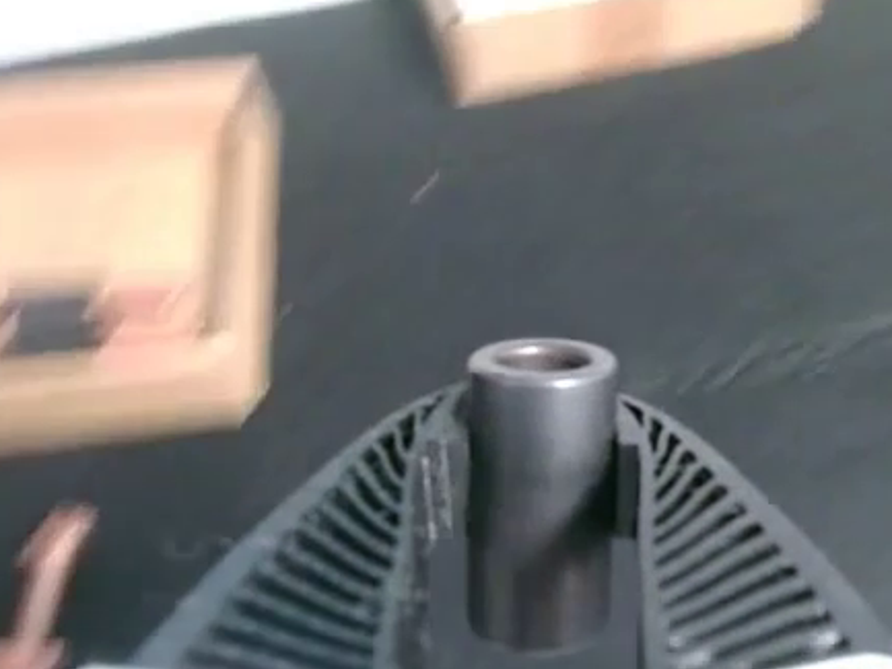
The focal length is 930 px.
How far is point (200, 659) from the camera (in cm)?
8.2
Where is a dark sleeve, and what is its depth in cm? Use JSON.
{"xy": [536, 490], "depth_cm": 12.0}
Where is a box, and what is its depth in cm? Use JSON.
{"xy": [97, 171], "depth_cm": 42.4}
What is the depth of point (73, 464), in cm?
34.6
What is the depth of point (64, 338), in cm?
36.0
